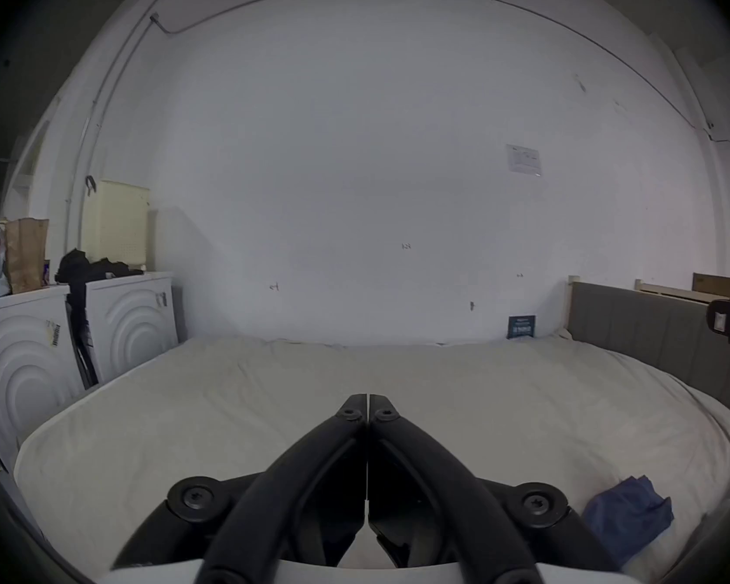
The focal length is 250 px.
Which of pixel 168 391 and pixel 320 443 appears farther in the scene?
pixel 168 391

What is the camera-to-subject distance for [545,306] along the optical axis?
3.716 ft

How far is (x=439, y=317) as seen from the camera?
116.3 cm

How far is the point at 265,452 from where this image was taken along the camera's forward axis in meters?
0.417

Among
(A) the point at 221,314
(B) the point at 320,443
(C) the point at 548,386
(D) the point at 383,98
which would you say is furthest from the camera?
(A) the point at 221,314

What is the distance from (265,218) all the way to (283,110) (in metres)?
0.621

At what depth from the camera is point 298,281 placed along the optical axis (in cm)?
117.3

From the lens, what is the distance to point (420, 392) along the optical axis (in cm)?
68.8

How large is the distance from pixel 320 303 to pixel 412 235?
0.543 m

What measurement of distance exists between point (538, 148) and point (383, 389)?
1470 millimetres

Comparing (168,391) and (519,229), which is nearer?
(168,391)

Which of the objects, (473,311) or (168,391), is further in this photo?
(473,311)

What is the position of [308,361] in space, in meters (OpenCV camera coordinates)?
(-0.216, 0.263, 0.907)

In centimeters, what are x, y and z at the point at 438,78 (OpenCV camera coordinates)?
(40.2, -118.2, 99.8)

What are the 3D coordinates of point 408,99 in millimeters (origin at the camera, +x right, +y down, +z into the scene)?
(221, -1008, 1029)

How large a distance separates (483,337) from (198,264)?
5.220ft

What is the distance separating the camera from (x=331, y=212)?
3.697 ft

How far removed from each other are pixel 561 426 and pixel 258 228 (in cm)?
141.1

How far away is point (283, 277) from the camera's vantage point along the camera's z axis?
1174 millimetres

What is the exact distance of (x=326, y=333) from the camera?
119.4 cm

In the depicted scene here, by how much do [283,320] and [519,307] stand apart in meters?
1.223

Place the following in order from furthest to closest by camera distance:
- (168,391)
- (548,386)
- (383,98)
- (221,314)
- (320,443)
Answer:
(221,314), (383,98), (548,386), (168,391), (320,443)

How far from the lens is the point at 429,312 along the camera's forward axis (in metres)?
1.163
